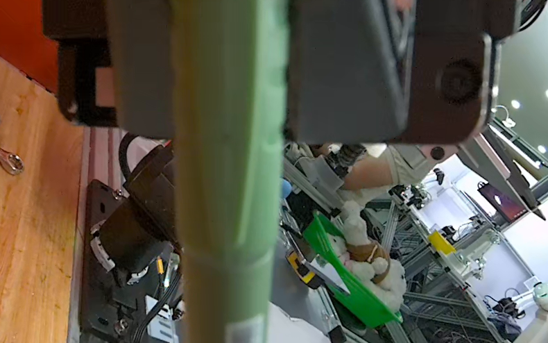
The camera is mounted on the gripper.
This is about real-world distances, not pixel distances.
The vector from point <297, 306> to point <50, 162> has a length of 18.4 inches.
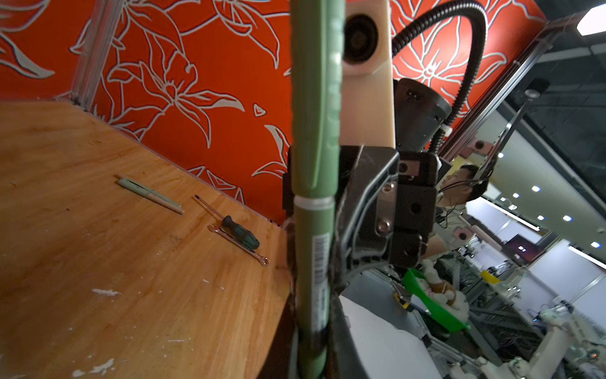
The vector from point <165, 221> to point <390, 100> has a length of 19.3 inches.
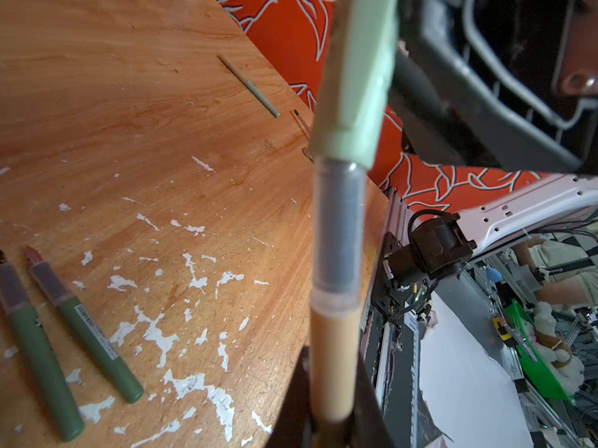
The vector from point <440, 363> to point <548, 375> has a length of 36.8 inches.
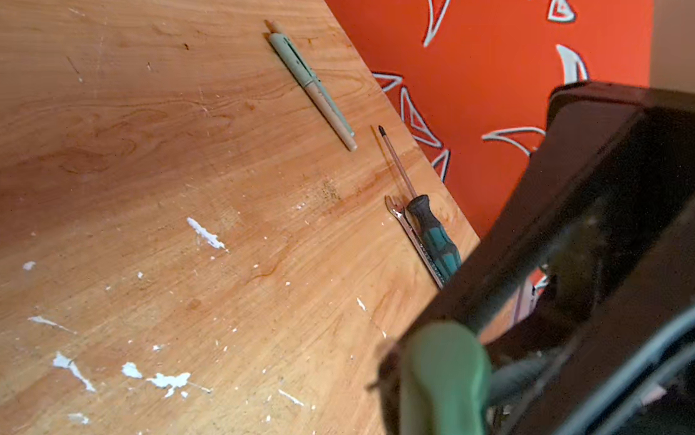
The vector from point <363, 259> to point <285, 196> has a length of 3.6 inches.
